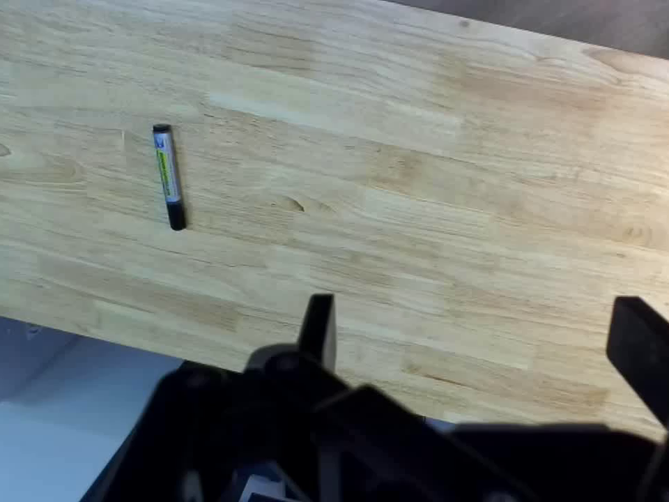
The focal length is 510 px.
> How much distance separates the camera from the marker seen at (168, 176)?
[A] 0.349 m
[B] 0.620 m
B
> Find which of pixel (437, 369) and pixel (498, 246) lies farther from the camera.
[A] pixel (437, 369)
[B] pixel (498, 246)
A
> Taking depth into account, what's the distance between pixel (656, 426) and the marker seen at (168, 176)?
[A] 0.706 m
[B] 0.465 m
A
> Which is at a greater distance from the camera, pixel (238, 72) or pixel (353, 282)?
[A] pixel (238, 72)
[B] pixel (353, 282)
B
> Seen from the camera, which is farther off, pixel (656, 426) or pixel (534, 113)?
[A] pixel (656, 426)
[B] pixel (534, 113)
A
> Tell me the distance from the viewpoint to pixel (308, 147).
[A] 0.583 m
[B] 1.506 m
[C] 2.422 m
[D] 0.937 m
A
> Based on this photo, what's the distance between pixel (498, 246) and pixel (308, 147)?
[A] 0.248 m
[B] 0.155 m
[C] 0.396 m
A
